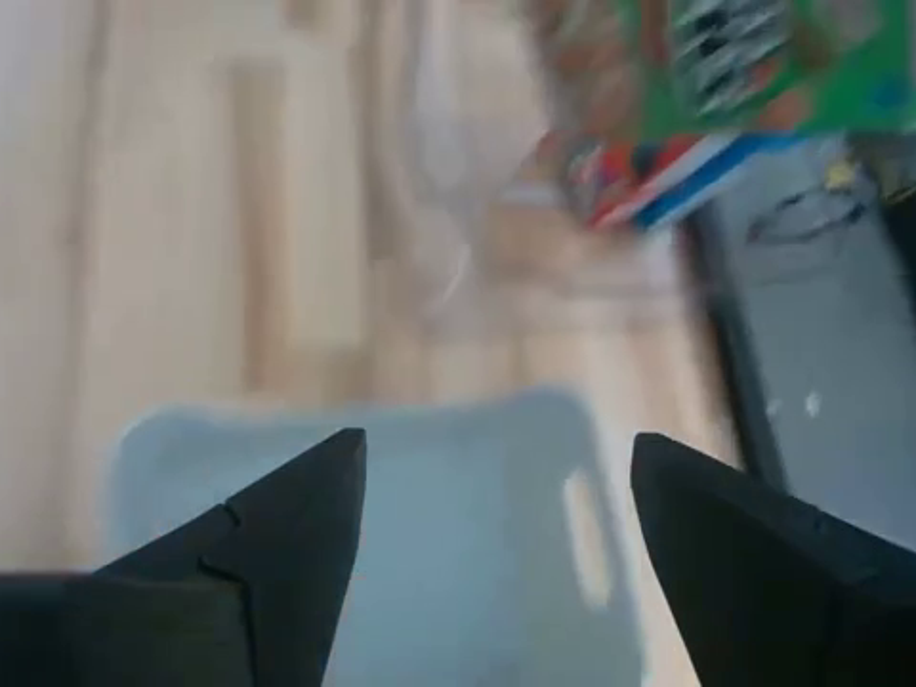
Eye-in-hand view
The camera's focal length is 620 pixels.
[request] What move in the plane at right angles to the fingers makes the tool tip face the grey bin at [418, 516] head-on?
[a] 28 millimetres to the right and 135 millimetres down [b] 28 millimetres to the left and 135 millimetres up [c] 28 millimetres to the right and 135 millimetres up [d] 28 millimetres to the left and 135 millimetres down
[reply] d
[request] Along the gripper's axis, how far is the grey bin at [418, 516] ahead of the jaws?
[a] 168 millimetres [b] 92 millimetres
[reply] a
